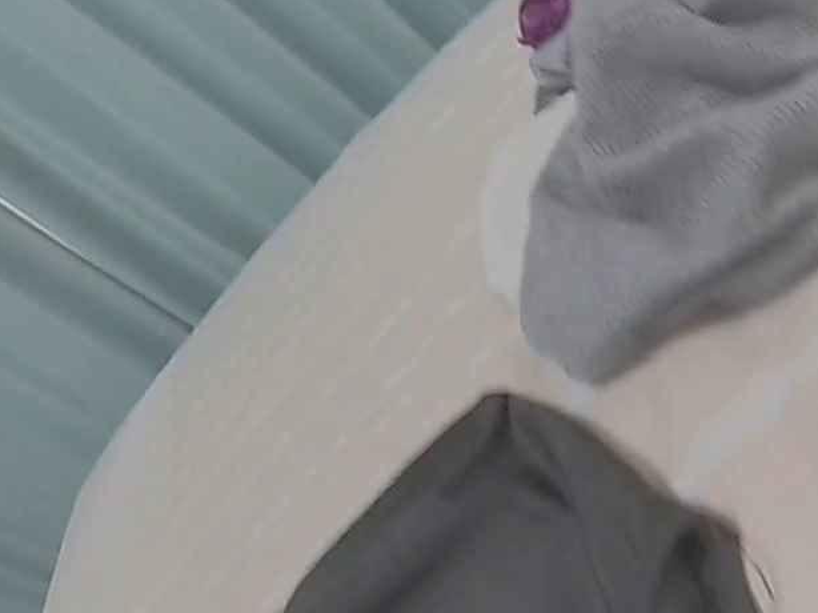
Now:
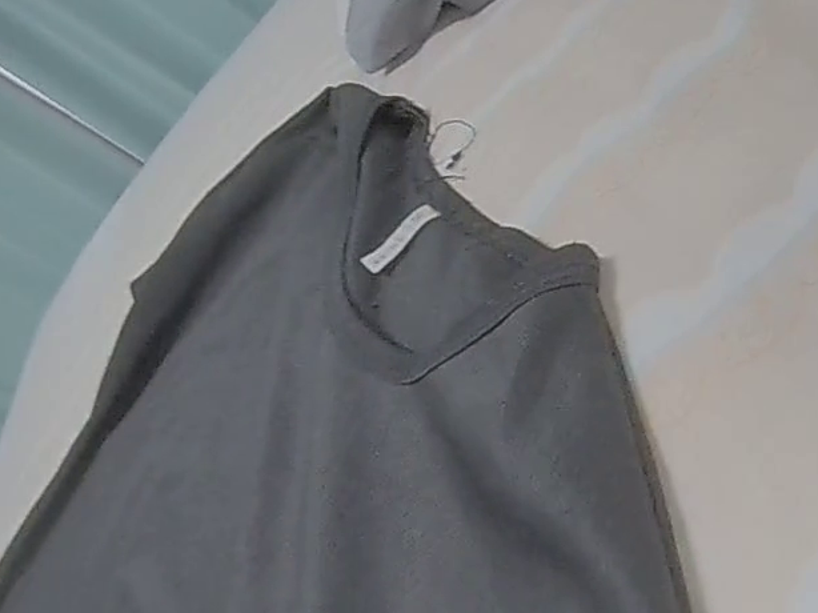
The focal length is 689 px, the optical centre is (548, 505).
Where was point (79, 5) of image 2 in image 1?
[113, 151]
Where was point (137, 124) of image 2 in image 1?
[176, 277]
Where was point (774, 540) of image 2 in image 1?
out of view
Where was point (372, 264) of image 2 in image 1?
out of view
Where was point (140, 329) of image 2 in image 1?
out of view
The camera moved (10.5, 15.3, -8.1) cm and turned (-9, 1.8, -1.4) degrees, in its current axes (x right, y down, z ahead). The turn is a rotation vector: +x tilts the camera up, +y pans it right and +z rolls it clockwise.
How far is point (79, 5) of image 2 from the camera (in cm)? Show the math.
Same point in image 1: (113, 151)
Lens distortion: too large to triangulate
Depth ≈ 107.7 cm
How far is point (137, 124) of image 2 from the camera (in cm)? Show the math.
Same point in image 1: (176, 277)
Lens distortion: too large to triangulate
Depth ≈ 132.0 cm
